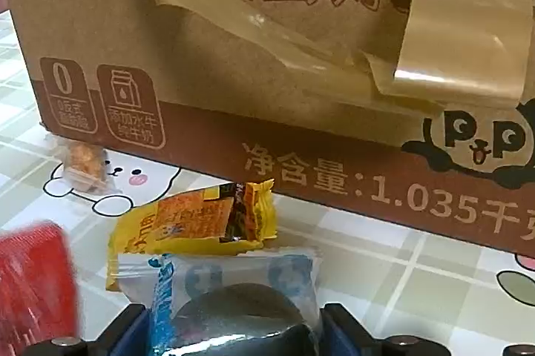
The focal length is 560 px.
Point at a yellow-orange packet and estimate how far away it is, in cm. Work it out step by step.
Location: (234, 216)
Endpoints: (108, 253), (272, 205)
Span in pixels = √((272 − 108)² + (253 − 205)²) = 171 px
Real span ≈ 6.7 cm
Distance from the camera = focal length × real span / span in pixels = 560 × 6.7 / 171 = 21.9 cm
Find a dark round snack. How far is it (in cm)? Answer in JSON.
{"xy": [242, 347], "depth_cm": 11.8}
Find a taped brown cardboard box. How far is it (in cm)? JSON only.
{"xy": [423, 19], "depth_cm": 10.9}
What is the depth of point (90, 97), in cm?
26.4
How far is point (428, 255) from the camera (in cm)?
19.2
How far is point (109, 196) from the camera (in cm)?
25.1
